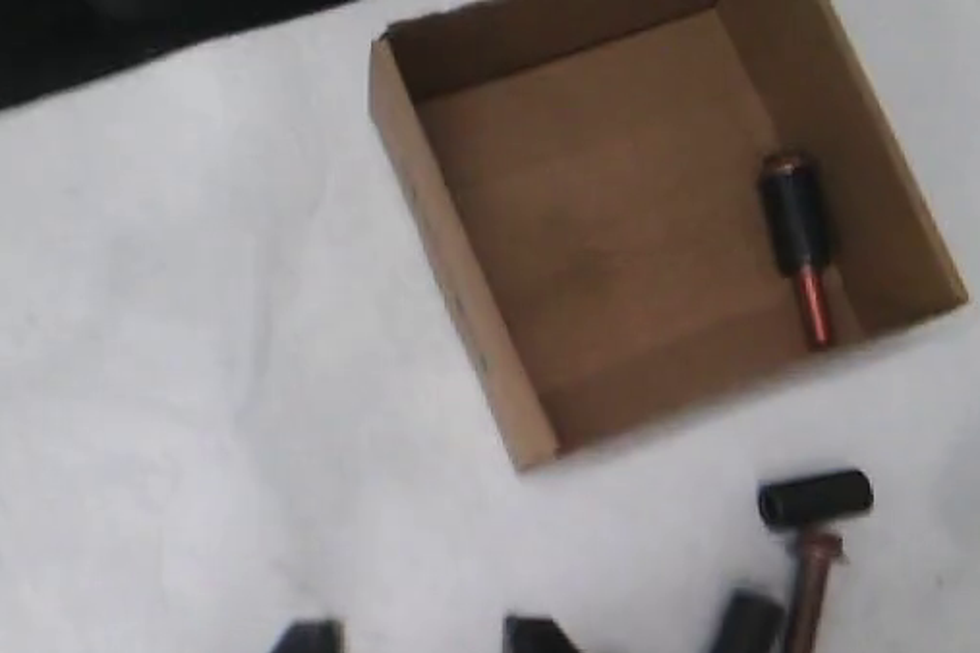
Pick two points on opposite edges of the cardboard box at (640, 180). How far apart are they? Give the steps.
Actual size: about 15.5 cm
Opposite edges: (429, 261), (872, 93)
Size in pixels = sqrt((872 - 429)^2 + (261 - 93)^2) = 474 px
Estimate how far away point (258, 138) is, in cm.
35.6
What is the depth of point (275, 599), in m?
0.33
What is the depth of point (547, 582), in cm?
33.8
